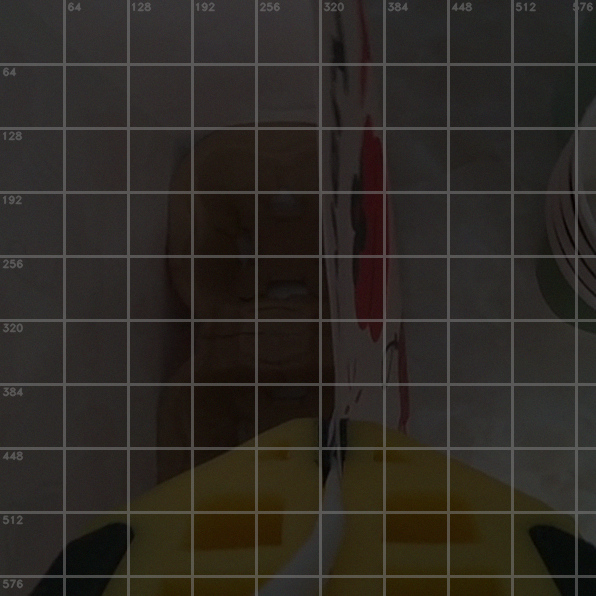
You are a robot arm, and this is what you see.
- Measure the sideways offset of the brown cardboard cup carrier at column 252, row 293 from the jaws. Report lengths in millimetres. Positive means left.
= +38
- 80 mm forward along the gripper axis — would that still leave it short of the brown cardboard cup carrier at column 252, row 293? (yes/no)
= yes
